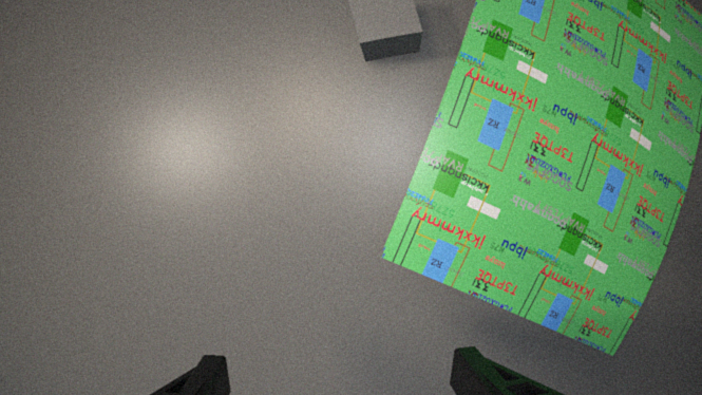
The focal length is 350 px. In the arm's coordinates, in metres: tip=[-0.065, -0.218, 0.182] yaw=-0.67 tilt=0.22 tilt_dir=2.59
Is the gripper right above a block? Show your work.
Block: at (385, 20)
Spot straight below the gripper: (369, 279)
Gap right in the picture ≈ 0.013 m
Gap up in the picture ≈ 0.130 m
Picture right, in the arm's axes = (cos(yaw), sin(yaw)) = (cos(-0.67), sin(-0.67)) = (0.784, -0.621)
Picture up, in the arm's axes = (-sin(yaw), cos(yaw)) = (0.621, 0.784)
Move = gap right × picture right + gap up × picture up = 0.013 × (0.784, -0.621) + 0.130 × (0.621, 0.784) = (0.091, 0.094) m
Target = tip + move = (-0.065, -0.218) + (0.091, 0.094) = (0.026, -0.124) m
Length of the move = √(0.091² + 0.094²) = 0.131 m
Lined up (within 0.02 m)? 0.131 ≥ 0.02, so no
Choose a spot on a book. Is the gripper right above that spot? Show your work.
Book: at (560, 146)
Spot straight below the gripper: (369, 279)
Gap right in the picture ≈ 0.099 m
Gap up in the picture ≈ 0.075 m
Picture right, in the arm's axes = (cos(yaw), sin(yaw)) = (cos(-0.67), sin(-0.67)) = (0.784, -0.621)
Picture up, in the arm's axes = (-sin(yaw), cos(yaw)) = (0.621, 0.784)
Move = gap right × picture right + gap up × picture up = 0.099 × (0.784, -0.621) + 0.075 × (0.621, 0.784) = (0.124, -0.003) m
Target = tip + move = (-0.065, -0.218) + (0.124, -0.003) = (0.059, -0.221) m
Length of the move = √(0.124² + (-0.003)²) = 0.124 m
Lined up (within 0.02 m)? 0.124 ≥ 0.02, so no
